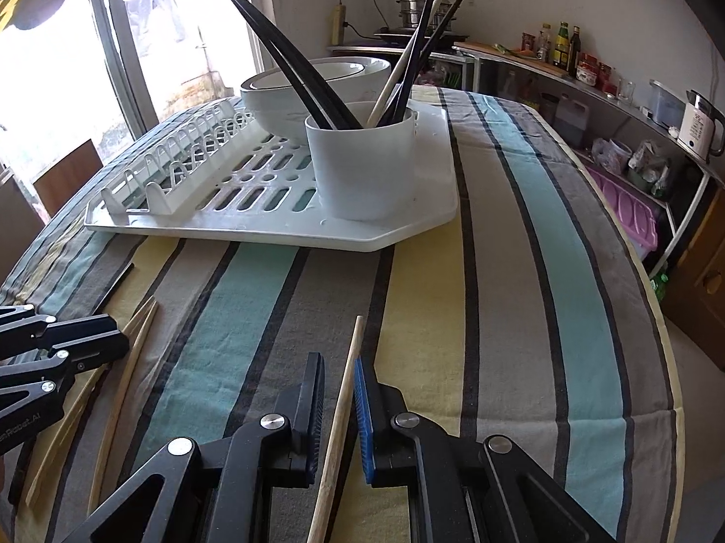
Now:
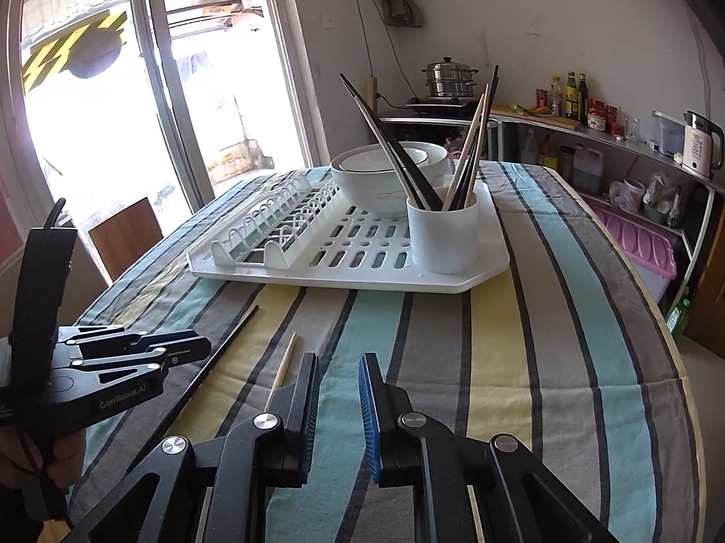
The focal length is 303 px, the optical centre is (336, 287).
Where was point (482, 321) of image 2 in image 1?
[403, 298]
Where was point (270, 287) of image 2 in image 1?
[151, 239]
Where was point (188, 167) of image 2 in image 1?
[134, 105]
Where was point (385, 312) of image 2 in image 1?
[266, 276]
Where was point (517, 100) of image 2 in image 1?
[500, 41]
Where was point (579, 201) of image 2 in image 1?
[562, 146]
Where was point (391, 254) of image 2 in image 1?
[294, 192]
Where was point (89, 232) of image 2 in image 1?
[34, 184]
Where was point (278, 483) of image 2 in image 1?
on the gripper
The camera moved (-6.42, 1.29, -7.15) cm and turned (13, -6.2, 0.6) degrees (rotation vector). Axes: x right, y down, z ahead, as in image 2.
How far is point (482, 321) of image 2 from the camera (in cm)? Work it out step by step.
Same point in image 1: (403, 298)
Lens distortion: too large to triangulate
Estimated depth ~ 22.3 cm
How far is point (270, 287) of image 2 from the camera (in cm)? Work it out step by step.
Same point in image 1: (151, 239)
Lens distortion: too large to triangulate
Estimated depth ~ 31.5 cm
